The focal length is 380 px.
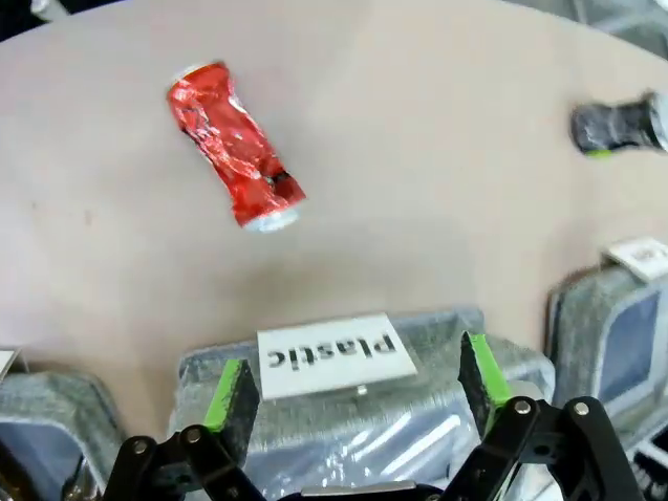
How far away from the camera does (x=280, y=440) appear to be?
7.43 inches

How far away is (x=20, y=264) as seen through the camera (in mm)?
250

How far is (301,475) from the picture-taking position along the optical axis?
1.039 feet

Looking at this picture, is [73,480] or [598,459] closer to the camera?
[598,459]

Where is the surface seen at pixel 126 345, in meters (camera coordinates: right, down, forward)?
(-0.174, 0.079, 0.279)

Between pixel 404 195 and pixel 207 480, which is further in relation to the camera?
pixel 404 195

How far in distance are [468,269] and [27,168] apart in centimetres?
40.4

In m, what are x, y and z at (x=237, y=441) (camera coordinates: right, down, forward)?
(-0.030, 0.060, 0.106)

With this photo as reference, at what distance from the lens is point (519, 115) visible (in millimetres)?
330

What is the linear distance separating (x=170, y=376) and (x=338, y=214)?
0.197 m

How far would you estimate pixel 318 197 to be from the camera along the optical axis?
0.300 meters

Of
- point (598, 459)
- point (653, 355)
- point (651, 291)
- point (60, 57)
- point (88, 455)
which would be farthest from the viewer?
point (653, 355)

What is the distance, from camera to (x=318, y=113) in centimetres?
29.2

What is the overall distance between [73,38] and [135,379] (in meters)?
0.305

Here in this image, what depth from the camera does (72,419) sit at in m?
0.214

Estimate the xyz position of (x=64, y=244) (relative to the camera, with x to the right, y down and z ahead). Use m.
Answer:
(-0.222, -0.006, 0.259)

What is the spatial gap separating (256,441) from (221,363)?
0.342 ft

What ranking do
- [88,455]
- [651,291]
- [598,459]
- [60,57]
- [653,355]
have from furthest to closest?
1. [653,355]
2. [651,291]
3. [60,57]
4. [88,455]
5. [598,459]

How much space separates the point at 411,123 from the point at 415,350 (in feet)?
0.619

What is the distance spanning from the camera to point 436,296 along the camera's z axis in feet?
1.083

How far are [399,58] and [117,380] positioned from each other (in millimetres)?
373

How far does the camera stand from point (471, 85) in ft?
1.040
